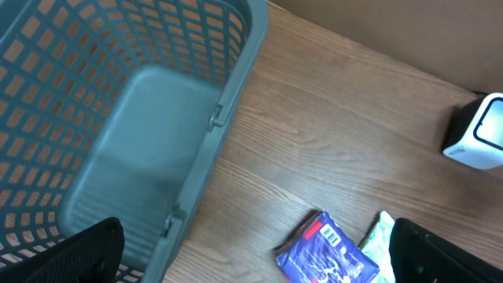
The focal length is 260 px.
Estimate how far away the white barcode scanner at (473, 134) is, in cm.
50.8
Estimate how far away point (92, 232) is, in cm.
7.8
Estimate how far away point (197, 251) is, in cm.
47.5
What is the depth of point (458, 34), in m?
0.467
